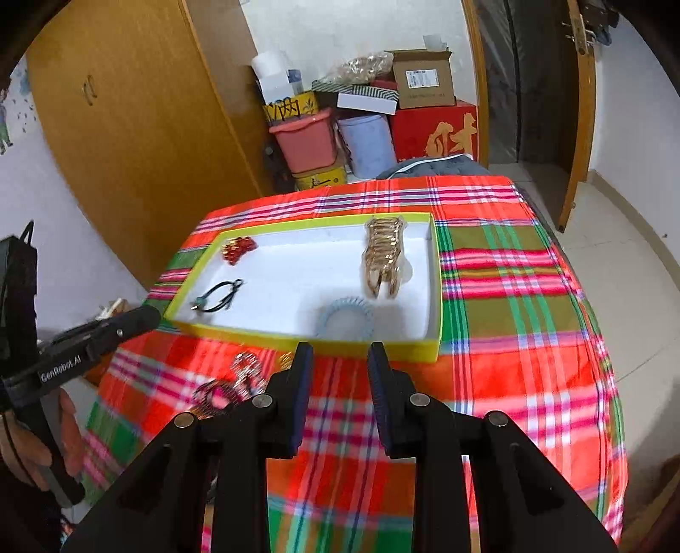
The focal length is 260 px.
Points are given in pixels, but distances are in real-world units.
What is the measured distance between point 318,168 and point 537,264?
0.87 meters

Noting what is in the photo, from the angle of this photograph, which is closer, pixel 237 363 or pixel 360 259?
pixel 237 363

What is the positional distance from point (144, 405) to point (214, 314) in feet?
0.47

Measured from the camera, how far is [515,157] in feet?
4.29

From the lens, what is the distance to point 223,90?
523 mm

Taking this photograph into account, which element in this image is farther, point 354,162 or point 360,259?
point 354,162

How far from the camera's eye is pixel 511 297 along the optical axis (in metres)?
0.20

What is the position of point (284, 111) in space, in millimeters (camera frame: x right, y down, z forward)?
(-191, -617, 765)

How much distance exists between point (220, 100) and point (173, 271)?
0.49 m

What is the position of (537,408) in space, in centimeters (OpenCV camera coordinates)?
(14.5, 8.9, 13.3)

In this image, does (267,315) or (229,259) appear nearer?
(267,315)

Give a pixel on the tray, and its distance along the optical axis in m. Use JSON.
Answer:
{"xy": [433, 347], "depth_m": 0.169}

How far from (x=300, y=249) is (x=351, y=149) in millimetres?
782

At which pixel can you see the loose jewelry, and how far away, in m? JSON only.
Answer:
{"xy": [238, 378], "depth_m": 0.214}

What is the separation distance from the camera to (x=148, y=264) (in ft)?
3.03

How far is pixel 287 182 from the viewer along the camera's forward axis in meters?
0.92

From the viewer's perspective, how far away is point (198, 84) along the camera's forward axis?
0.46m

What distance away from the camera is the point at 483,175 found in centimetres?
71.0

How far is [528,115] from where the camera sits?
1.06 meters
